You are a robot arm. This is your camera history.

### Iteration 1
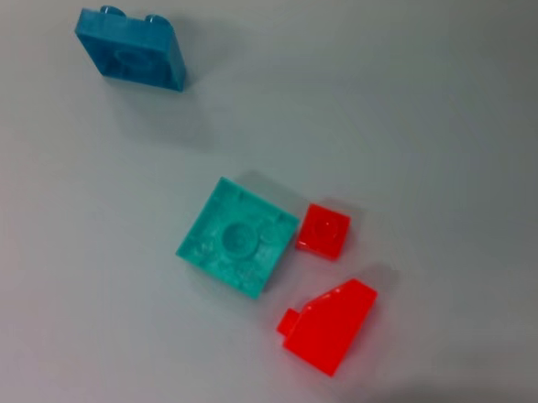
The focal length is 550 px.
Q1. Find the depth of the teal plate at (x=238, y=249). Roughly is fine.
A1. 193 millimeters

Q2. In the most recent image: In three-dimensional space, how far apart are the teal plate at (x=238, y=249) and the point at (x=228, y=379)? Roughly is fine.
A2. 45 millimeters


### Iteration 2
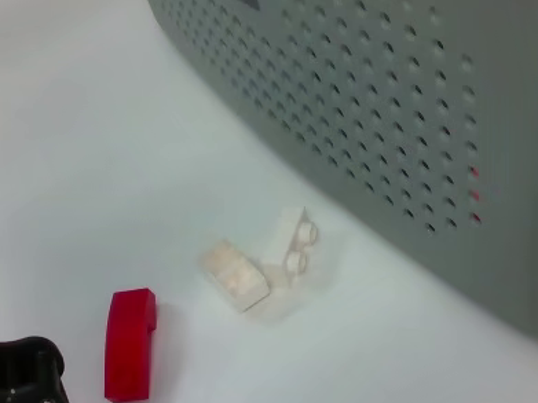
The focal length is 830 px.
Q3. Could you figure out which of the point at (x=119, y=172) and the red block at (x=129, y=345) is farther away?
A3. the point at (x=119, y=172)

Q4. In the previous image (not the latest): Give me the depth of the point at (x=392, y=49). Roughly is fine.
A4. 218 millimeters


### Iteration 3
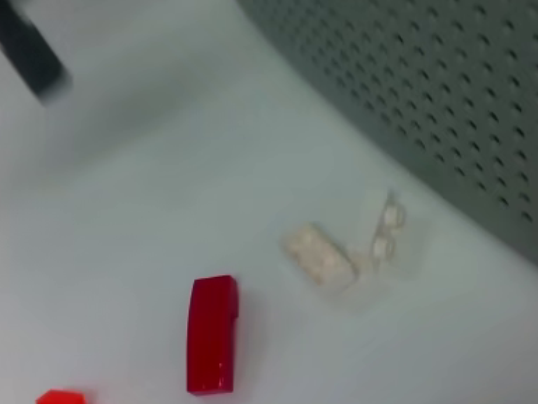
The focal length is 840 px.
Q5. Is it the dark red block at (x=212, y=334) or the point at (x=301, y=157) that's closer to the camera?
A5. the dark red block at (x=212, y=334)


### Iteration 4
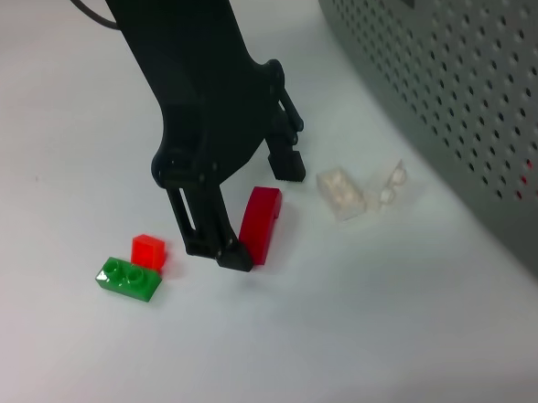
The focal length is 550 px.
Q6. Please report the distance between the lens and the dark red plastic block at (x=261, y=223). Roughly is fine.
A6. 301 millimeters

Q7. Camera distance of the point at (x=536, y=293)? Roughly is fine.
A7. 266 millimeters

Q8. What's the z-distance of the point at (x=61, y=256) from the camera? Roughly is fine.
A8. 329 millimeters

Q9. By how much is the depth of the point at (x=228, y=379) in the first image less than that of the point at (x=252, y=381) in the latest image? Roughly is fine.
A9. 70 millimeters

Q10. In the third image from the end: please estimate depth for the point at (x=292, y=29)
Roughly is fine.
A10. 281 millimeters


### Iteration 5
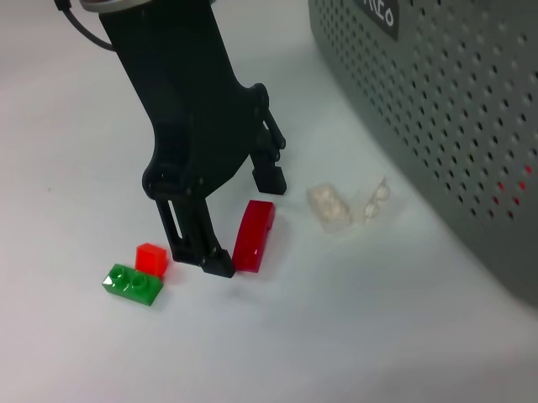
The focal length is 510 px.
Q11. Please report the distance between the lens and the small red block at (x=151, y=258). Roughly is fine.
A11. 305 millimeters

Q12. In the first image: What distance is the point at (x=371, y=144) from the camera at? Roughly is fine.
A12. 210 millimeters

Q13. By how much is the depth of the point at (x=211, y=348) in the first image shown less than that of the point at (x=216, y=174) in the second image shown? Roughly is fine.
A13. 193 millimeters

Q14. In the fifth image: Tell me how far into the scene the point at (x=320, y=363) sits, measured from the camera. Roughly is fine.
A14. 263 millimeters

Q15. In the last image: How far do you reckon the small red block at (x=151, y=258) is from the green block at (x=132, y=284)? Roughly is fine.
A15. 19 millimeters

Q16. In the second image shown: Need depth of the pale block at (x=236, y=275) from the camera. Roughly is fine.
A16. 336 millimeters

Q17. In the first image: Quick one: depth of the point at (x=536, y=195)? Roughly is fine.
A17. 205 millimeters

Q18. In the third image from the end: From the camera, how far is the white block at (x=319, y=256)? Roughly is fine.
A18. 334 millimeters

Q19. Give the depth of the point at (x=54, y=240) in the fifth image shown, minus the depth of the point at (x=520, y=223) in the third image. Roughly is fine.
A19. 59 millimeters

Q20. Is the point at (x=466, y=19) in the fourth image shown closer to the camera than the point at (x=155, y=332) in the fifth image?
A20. yep

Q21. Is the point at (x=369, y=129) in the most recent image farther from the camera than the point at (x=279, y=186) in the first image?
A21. yep

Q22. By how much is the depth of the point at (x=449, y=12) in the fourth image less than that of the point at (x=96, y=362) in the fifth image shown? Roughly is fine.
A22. 48 millimeters

